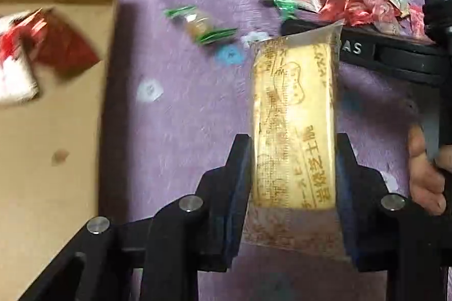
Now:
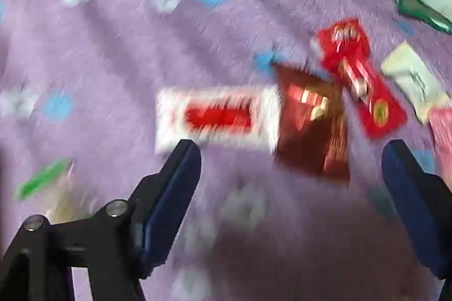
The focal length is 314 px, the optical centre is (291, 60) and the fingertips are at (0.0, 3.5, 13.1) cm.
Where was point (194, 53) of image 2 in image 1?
out of view
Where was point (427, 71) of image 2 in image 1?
out of view
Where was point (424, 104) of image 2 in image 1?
[401, 6]
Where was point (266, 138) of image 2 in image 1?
[313, 6]
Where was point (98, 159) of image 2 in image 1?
[215, 8]
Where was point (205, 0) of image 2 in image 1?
out of view
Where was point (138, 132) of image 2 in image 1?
out of view
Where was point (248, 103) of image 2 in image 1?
out of view
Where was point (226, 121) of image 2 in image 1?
out of view
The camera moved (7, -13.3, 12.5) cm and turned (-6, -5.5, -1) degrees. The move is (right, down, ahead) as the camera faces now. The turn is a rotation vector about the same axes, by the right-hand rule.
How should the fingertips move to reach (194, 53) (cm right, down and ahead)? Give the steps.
Same point in image 1: out of view, so can't triangulate
Depth: about 19.6 cm
Right of the camera: about -6.3 cm
Down from the camera: about -0.5 cm
Offset = (right, down, depth) - fingertips = (-6.3, -0.5, 19.6) - (0.0, 3.5, 13.1) = (-6.3, -4.0, 6.5) cm
Would the fingertips close on that exact spot? no
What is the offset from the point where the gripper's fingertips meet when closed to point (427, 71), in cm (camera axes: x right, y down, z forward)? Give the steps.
Same point in image 1: out of view, so can't triangulate
Depth: about 22.0 cm
Right of the camera: about 10.2 cm
Down from the camera: about 0.8 cm
Offset = (right, down, depth) - fingertips = (10.2, 0.8, 22.0) - (0.0, 3.5, 13.1) = (10.2, -2.7, 8.9) cm
Would the fingertips close on that exact spot? no
